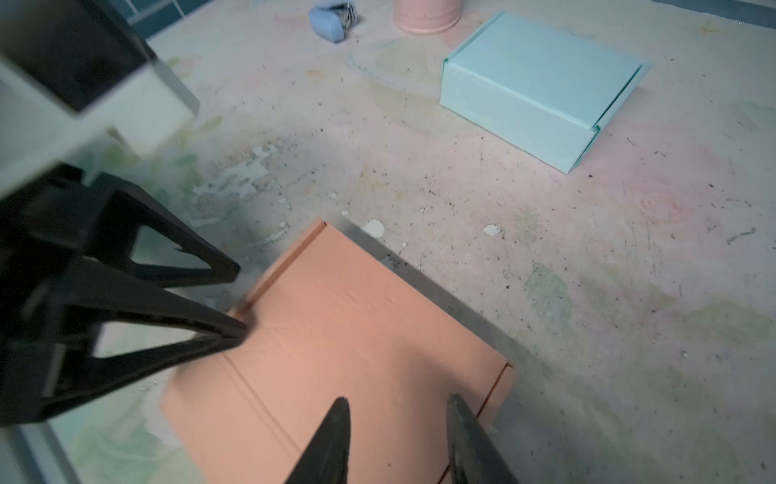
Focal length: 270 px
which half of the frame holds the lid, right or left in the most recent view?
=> right
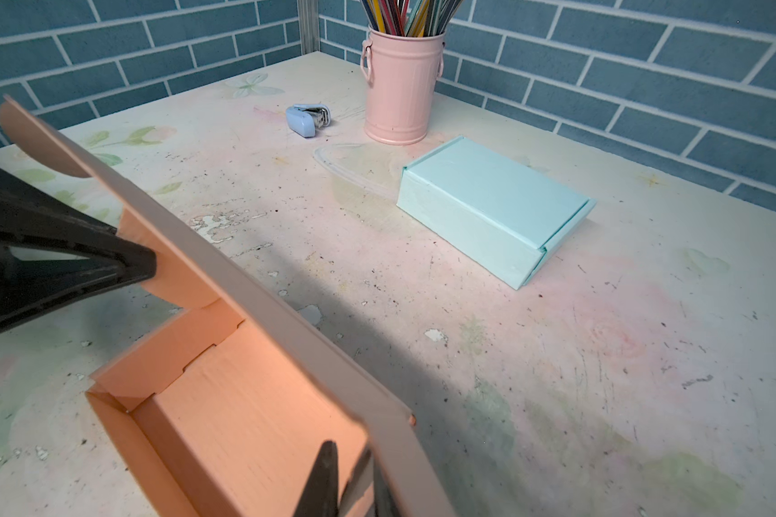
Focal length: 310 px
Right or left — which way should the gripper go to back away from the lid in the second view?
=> left
